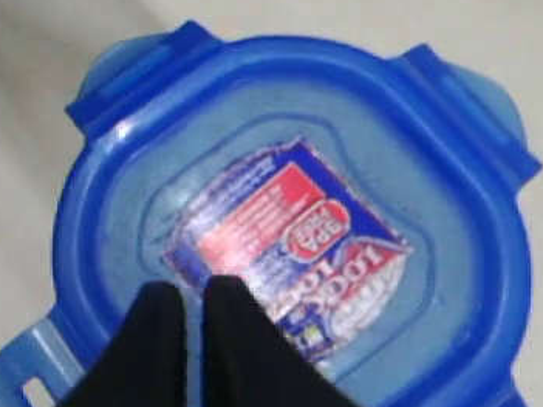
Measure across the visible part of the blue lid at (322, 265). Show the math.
Actual size ≈ 8.4 cm
Opposite edges: (53, 240), (531, 286)
Apparent size = √((531 − 53)² + (286 − 240)²) = 480 px
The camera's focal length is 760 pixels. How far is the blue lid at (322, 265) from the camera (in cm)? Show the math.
Depth = focal length × actual size ÷ apparent size = 760 × 8.4 ÷ 480 = 13.3 cm
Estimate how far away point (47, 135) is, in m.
0.323
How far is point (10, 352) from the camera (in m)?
0.136
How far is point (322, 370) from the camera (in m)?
0.131
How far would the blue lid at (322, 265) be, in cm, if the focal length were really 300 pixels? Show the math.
Depth = focal length × actual size ÷ apparent size = 300 × 8.4 ÷ 480 = 5.2 cm
